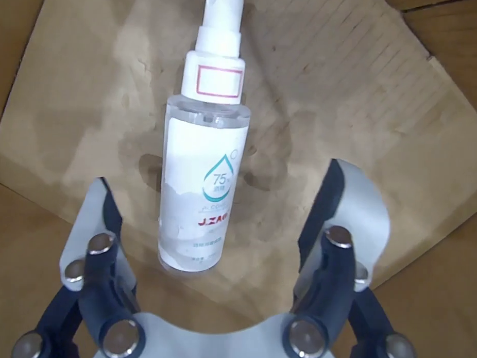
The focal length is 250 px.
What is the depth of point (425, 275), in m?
0.16
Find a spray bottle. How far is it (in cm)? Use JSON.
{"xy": [204, 143], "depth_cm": 10.1}
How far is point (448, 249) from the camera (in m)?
0.16
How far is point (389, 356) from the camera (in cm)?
6.4
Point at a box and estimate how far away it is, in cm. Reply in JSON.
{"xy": [33, 56], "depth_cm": 12.8}
